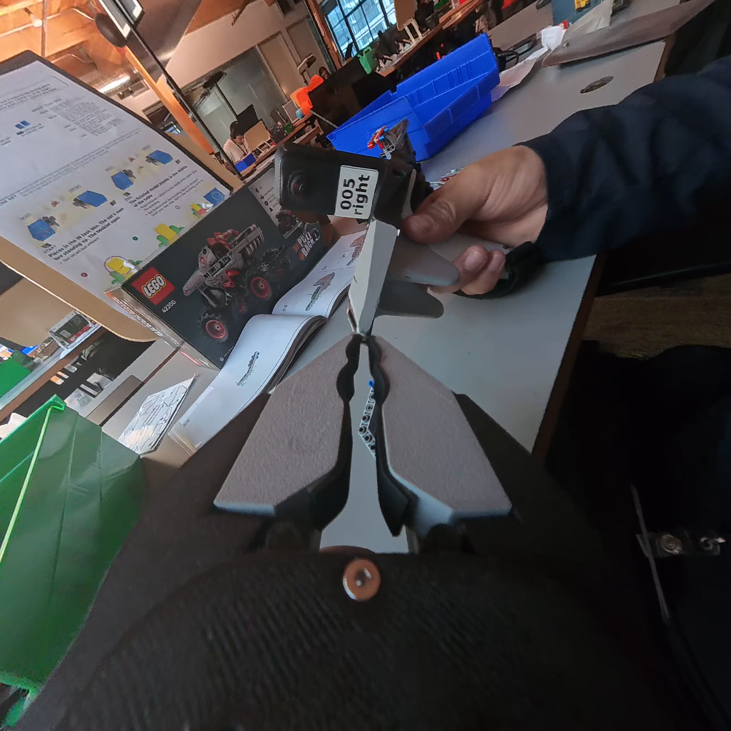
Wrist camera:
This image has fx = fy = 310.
> If you measured from the camera, would the spot at (160, 322) or the spot at (17, 407) be closer?
spot at (160, 322)
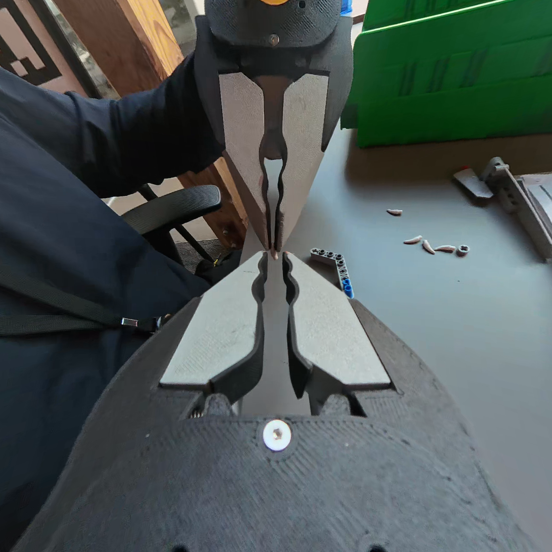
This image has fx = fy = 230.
> If you measured from the camera, would the spot at (445, 333) or the spot at (112, 341) be closer?
spot at (445, 333)
